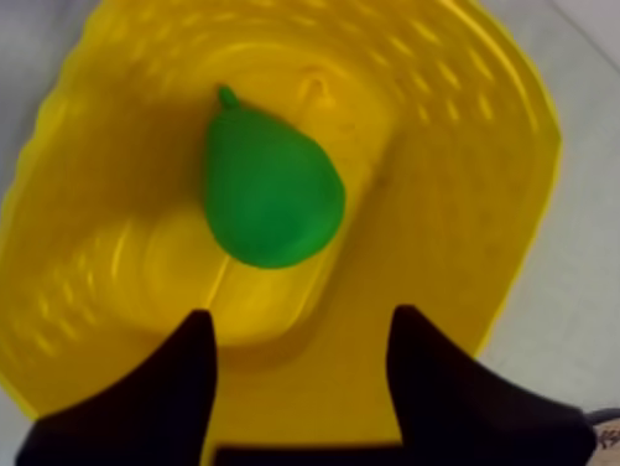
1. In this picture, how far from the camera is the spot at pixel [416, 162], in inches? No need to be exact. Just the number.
9
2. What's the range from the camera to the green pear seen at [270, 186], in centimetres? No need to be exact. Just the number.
19
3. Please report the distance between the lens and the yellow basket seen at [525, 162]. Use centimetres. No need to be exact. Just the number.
18
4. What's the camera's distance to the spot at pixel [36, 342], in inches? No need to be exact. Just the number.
7
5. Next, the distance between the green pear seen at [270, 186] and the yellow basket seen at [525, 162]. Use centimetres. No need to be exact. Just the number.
10
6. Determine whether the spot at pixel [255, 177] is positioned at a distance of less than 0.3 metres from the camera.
Yep
